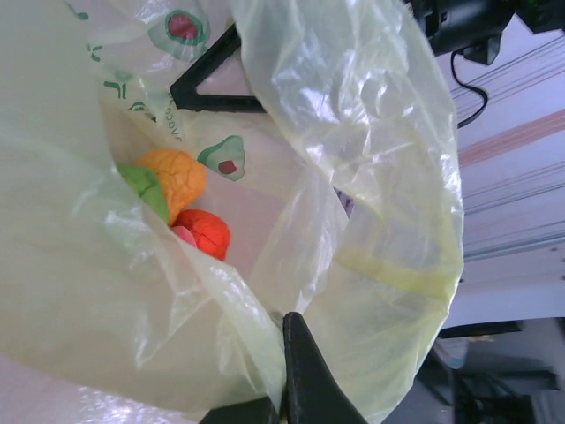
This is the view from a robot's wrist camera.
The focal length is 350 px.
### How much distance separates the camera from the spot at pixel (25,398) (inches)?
~8.9 inches.

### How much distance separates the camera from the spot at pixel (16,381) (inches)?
~8.9 inches.

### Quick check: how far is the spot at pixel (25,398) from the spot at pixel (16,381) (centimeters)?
~1.3 centimeters.

